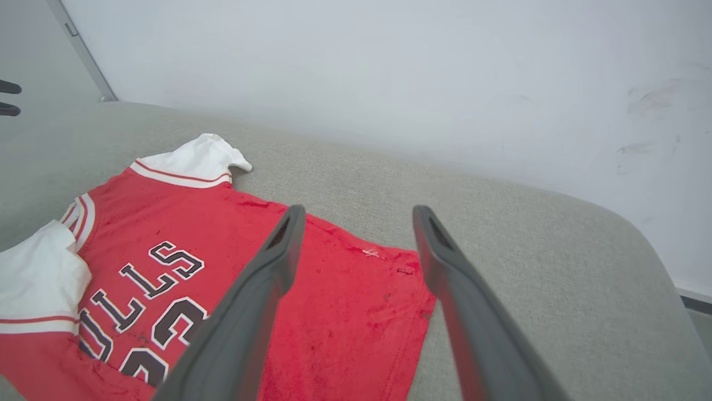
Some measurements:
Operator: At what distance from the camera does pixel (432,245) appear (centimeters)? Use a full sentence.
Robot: The camera sees pixel (432,245) at a depth of 8.6 cm.
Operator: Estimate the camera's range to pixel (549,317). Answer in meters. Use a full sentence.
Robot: Relative to the camera, pixel (549,317) sits at a depth of 0.253 m.
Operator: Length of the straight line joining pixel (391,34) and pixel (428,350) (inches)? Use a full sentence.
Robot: The actual distance between pixel (391,34) and pixel (428,350) is close to 19.6 in.
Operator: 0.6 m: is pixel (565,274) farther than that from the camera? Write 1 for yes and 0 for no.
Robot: 0
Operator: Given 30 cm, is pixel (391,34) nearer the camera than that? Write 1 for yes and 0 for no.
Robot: 0
